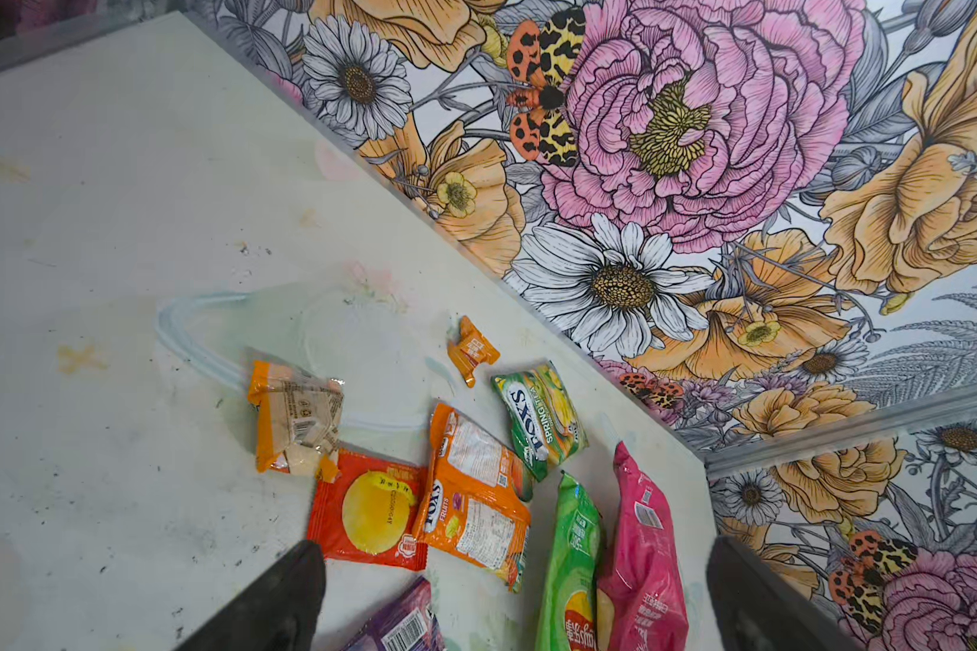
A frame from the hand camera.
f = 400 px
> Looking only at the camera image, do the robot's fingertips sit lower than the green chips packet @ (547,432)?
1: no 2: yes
2
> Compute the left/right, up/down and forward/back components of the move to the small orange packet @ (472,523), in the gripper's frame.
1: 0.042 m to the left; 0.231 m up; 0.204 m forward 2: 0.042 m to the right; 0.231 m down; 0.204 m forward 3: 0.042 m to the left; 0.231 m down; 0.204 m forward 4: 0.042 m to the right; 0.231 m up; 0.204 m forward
3
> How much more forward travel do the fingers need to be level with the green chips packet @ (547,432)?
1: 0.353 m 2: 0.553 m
1
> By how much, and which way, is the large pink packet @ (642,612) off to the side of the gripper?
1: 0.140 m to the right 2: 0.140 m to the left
1
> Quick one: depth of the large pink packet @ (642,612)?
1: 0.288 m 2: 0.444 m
2
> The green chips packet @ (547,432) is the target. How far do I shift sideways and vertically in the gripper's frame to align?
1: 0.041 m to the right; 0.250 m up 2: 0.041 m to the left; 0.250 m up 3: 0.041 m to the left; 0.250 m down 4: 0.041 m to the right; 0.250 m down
4
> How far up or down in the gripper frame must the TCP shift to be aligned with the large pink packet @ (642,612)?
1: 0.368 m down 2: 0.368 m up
1
